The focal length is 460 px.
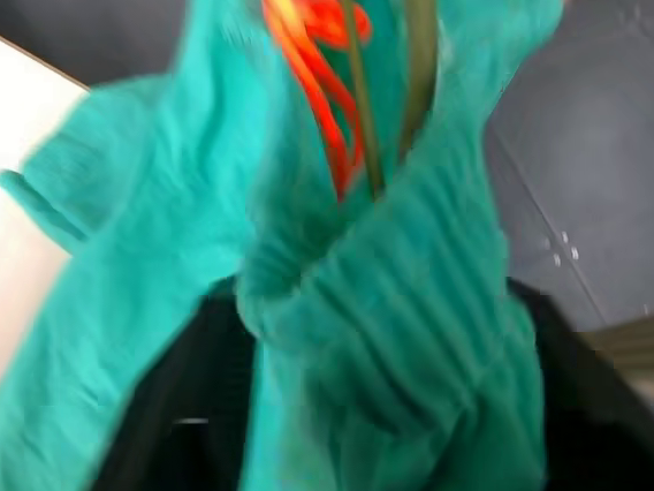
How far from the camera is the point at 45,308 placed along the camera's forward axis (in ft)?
0.68

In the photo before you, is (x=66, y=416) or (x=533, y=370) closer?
(x=533, y=370)

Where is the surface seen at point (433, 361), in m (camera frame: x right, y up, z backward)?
(0.015, -0.016, -0.063)

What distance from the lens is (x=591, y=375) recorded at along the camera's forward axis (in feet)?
0.21

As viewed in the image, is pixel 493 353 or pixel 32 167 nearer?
pixel 493 353

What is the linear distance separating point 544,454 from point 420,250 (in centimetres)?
3.4

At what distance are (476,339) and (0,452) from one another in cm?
22.6

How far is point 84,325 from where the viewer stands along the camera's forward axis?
199mm

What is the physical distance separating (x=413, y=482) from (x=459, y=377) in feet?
0.05

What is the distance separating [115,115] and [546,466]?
0.836ft

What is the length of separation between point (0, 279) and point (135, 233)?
0.11 metres

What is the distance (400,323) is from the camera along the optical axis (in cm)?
6.3

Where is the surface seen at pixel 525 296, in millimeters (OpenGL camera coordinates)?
(33, -8, -76)

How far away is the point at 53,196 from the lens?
0.24 meters

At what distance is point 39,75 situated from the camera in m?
0.30

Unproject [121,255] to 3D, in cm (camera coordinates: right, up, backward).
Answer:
(-9.2, -0.4, -20.1)

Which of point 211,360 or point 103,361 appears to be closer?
point 211,360

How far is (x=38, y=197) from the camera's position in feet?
0.80

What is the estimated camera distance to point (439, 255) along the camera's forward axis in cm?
6.5

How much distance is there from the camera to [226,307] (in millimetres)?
78

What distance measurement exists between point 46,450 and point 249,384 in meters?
0.18
